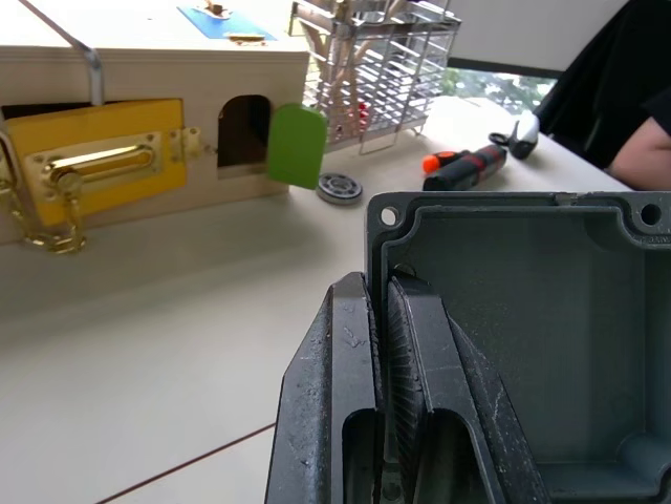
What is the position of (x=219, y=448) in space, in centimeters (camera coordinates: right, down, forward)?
(-6.2, 10.4, 21.7)

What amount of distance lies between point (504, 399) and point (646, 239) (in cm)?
6.5

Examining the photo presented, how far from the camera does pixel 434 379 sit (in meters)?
0.064

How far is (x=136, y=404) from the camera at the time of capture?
226 mm

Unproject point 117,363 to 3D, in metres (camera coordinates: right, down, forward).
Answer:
(-0.128, 0.066, 0.240)

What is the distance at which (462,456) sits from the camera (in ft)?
0.199

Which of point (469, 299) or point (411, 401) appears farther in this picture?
point (469, 299)

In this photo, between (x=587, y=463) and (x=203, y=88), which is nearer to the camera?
(x=587, y=463)

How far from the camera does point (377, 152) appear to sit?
19.64 inches

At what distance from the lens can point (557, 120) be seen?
862mm

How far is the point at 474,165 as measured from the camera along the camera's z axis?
1.490 feet

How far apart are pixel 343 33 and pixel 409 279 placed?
13.29 inches

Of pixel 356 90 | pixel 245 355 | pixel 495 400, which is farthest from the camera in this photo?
pixel 356 90

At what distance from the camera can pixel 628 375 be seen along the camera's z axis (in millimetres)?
108

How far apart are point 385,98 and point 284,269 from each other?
0.254m

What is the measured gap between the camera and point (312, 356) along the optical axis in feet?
0.230

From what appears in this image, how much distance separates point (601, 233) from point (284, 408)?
3.54 inches
